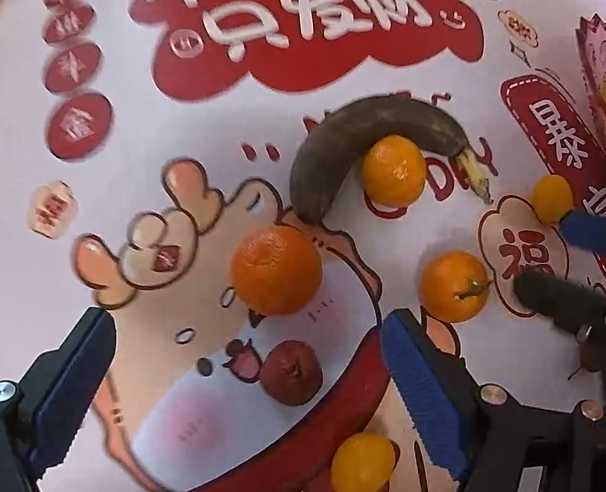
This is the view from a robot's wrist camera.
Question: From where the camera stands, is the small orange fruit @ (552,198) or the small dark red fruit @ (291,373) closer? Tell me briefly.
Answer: The small dark red fruit is nearer the lens.

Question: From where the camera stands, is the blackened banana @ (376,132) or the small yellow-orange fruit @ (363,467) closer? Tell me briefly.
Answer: The small yellow-orange fruit is nearer the lens.

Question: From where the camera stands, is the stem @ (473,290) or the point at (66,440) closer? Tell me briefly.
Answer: The point at (66,440) is nearer the lens.

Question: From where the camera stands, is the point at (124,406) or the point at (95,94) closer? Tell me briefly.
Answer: The point at (124,406) is nearer the lens.

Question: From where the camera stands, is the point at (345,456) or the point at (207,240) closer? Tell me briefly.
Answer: The point at (345,456) is nearer the lens.

